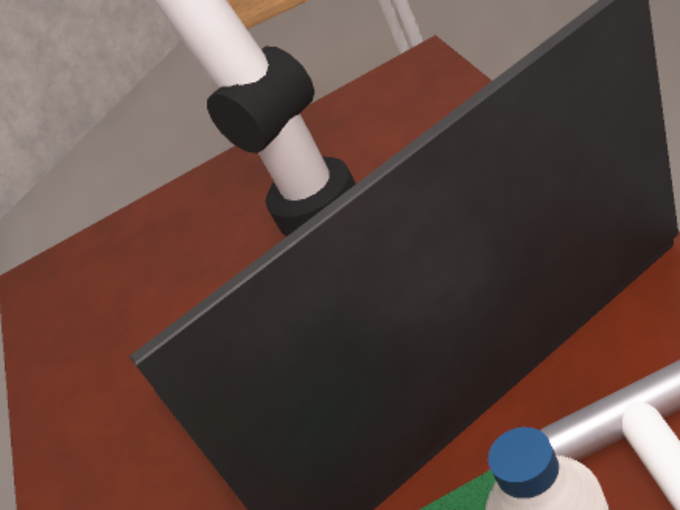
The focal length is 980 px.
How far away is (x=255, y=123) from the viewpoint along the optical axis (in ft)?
2.57

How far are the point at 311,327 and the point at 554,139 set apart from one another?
18.0 cm

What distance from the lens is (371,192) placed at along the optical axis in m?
0.50

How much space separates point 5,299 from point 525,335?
22.84 inches

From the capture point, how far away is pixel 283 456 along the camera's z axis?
0.55 metres

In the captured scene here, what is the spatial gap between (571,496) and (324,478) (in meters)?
0.18

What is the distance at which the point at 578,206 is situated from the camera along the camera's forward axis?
605mm

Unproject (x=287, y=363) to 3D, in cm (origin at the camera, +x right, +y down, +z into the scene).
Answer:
(-2.8, 5.7, 52.1)

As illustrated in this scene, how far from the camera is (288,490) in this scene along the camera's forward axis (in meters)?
0.57

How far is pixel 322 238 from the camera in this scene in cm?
49.5

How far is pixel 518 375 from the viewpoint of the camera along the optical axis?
2.145 feet

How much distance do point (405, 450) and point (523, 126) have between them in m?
0.22

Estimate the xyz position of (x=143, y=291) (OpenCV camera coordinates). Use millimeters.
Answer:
(-180, 34, 911)

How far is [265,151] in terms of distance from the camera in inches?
32.63

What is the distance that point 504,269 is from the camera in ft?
1.94

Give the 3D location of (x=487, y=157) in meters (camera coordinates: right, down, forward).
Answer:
(0.082, -0.054, 0.538)
